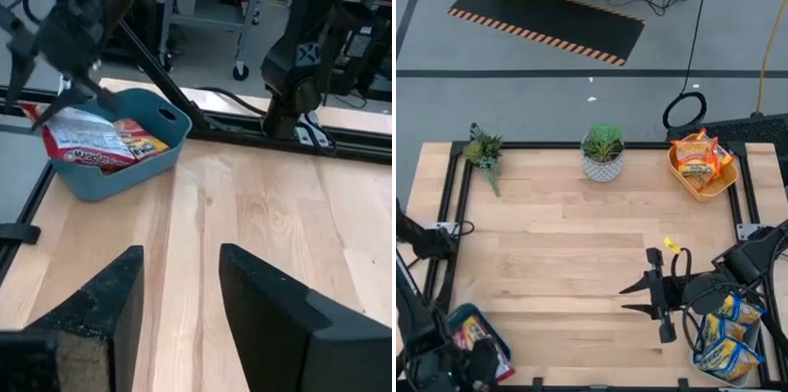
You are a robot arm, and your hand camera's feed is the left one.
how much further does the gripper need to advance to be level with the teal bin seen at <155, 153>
About 41 cm.
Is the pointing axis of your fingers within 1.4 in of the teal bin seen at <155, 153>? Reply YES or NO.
NO.
